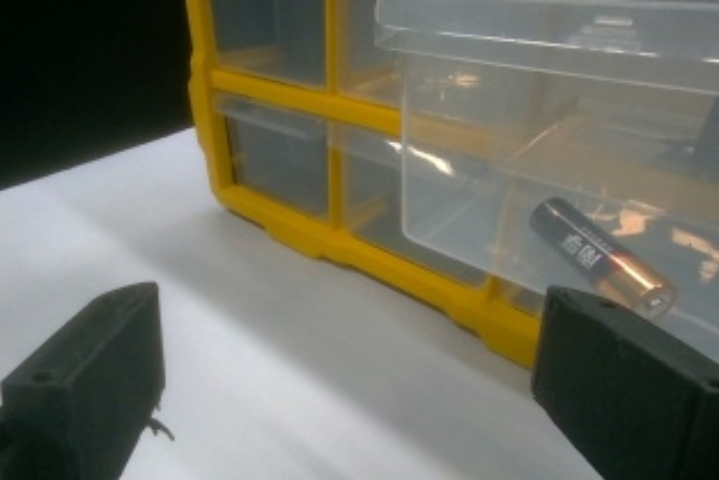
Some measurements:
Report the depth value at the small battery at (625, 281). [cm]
I'd estimate 12.6 cm.
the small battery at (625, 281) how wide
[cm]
Around 1.1 cm, I'd say.
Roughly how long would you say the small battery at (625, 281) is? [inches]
My estimate is 1.6 in.
